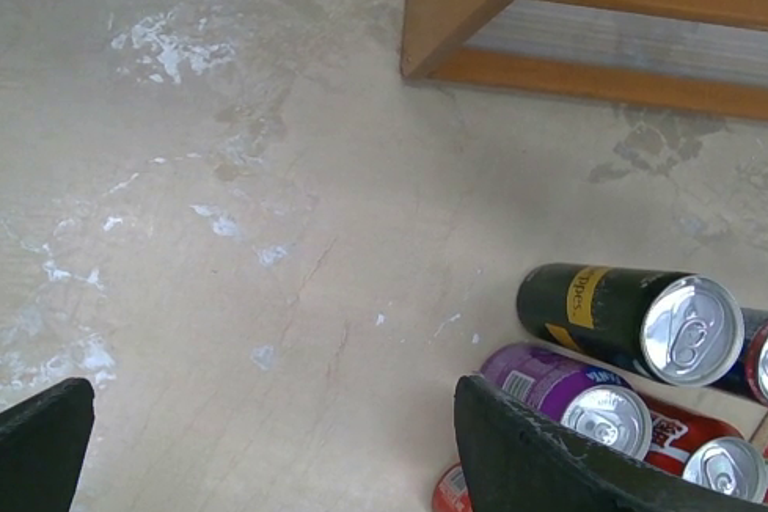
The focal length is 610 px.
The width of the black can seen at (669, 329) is 5.3 cm.
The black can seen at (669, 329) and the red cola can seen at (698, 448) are 9.1 cm apart.
